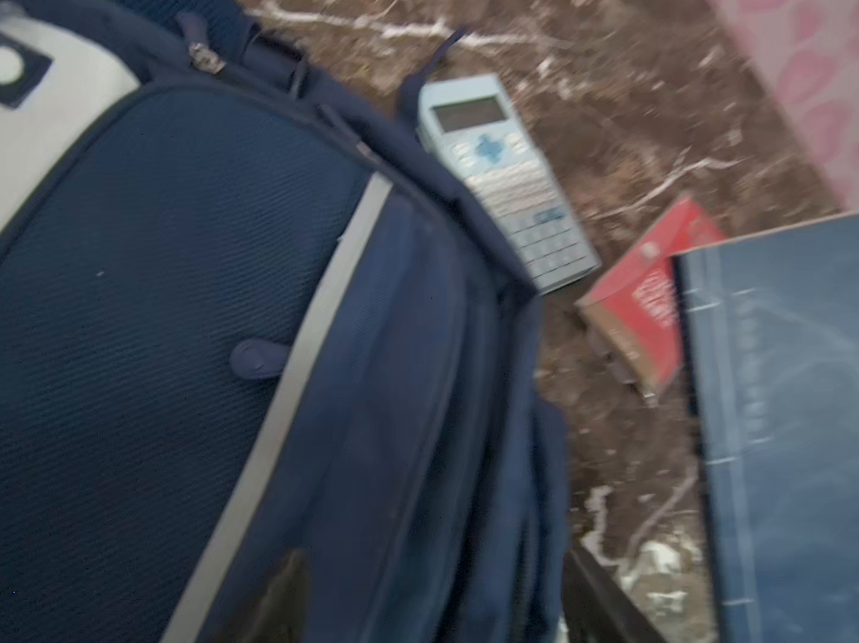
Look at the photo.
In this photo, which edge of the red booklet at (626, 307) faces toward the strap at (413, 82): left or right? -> Left.
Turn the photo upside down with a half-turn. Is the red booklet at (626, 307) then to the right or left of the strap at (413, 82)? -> Left.
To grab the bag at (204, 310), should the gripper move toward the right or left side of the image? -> Left.
